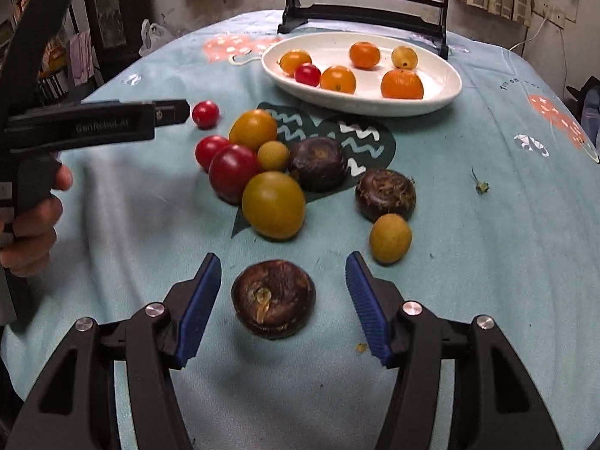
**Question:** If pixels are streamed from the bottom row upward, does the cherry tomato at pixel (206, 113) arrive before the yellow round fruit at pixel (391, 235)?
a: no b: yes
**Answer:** a

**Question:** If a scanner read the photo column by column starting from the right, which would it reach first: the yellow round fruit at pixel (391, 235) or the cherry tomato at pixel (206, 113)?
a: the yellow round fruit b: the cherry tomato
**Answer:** a

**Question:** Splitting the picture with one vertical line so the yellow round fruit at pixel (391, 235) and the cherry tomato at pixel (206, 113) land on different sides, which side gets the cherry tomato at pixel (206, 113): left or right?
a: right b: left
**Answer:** b

